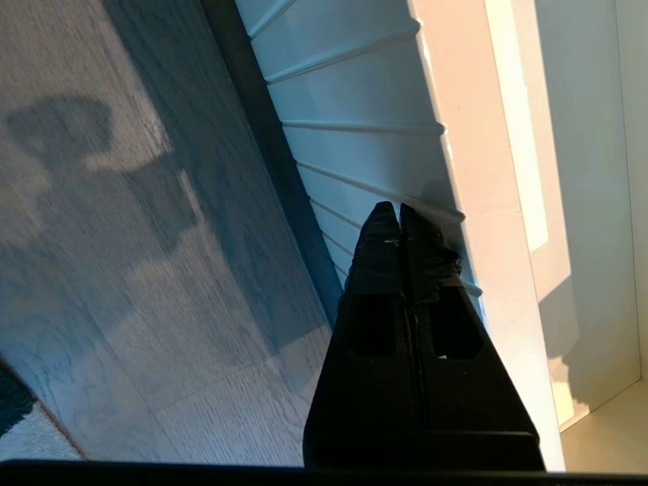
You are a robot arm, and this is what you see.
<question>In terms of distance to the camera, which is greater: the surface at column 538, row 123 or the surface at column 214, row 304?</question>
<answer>the surface at column 214, row 304</answer>
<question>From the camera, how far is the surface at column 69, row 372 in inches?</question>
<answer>19.0 inches</answer>
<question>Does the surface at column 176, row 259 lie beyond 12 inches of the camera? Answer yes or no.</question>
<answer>yes</answer>
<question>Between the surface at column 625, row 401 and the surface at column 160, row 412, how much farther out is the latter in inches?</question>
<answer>7.5 inches</answer>
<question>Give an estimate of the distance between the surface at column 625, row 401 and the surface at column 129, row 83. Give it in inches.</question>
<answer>20.7 inches</answer>
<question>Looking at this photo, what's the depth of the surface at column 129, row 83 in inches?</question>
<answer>17.0 inches</answer>
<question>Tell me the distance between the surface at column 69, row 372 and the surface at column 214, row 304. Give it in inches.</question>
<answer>6.4 inches</answer>
